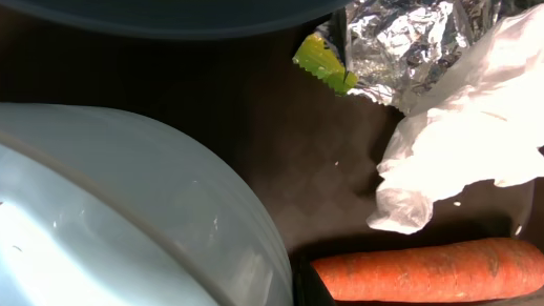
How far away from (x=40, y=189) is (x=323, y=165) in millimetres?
105

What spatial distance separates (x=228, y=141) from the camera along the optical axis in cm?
13.8

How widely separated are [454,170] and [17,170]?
0.523ft

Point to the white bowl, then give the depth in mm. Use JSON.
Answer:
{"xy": [85, 243], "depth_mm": 121}

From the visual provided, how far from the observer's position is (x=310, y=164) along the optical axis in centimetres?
14.8

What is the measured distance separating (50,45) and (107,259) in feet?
0.25

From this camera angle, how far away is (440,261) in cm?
15.0

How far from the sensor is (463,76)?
0.13 m

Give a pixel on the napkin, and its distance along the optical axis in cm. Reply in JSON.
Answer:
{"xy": [495, 107], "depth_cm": 13.0}

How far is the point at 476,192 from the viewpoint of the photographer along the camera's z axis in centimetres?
17.2

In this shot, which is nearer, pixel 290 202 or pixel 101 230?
pixel 101 230

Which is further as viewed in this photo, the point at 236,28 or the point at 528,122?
the point at 528,122

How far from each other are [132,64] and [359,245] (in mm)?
124

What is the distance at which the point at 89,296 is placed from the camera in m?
0.12

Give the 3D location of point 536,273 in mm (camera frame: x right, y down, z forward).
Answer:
(127, 58, 156)

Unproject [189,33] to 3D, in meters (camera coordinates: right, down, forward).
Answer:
(-0.020, -0.029, 0.083)

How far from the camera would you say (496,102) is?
0.424 ft

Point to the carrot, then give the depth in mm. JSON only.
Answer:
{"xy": [432, 270], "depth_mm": 147}

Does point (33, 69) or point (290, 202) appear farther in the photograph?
point (290, 202)

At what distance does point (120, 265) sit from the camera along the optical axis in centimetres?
12.3
